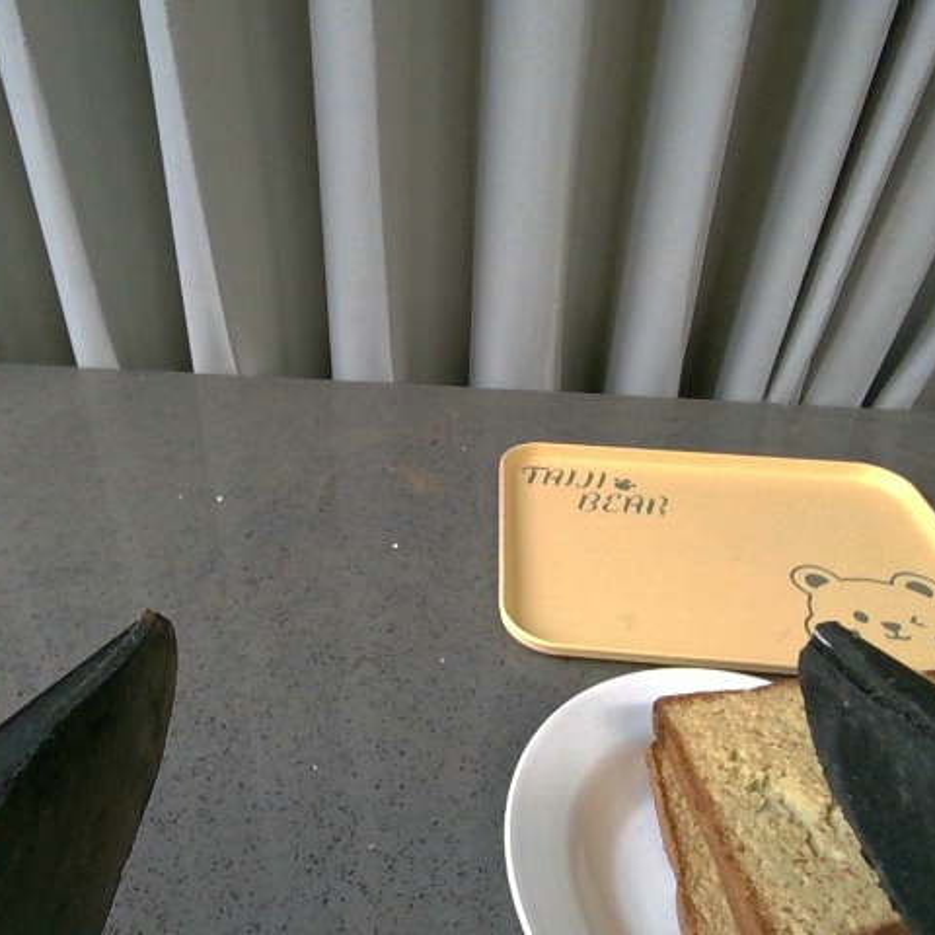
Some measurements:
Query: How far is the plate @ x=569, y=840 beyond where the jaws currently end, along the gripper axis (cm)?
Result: 13.1 cm.
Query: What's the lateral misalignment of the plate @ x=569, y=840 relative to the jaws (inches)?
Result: Right by 2.3 in.
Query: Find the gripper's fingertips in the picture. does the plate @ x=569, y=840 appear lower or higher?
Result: Lower.
